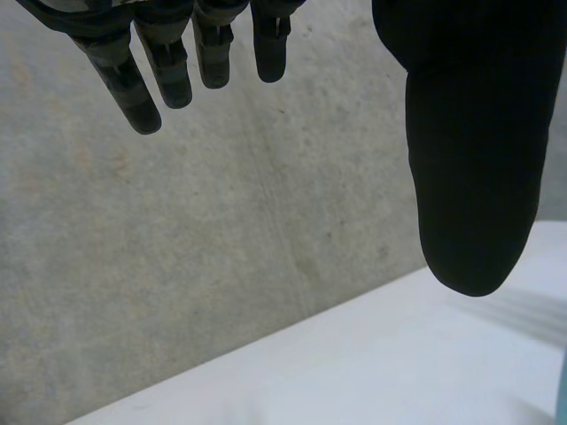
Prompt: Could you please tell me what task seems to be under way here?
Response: No clear task can be made out; the robot's hand is simply open above a mostly empty area.

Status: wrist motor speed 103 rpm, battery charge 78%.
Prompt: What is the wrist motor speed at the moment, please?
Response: 103 rpm

Prompt: Estimate depth: the point at (x=44, y=384).
Response: Approximately 60.0 cm

Prompt: Give the depth of the spot at (x=221, y=221) relative to the camera.
Response: Approximately 67.5 cm

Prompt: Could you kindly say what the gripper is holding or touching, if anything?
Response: Nothing that can be seen.

Prompt: If you measured straight from the spot at (x=221, y=221) to the point at (x=383, y=122) with a ruler, what would you get?
Response: Approximately 41.3 cm

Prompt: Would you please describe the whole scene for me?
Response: Dark robotic fingers reach in from the top of the view, with a larger, rounded black digit on the right. Behind them is a plain, mottled grey surface that looks like concrete, and a smooth white surface fills the lower right. A bit of something light blue shows at the right edge.

Prompt: Need depth of the point at (x=143, y=158) from the camera.
Response: Approximately 63.0 cm

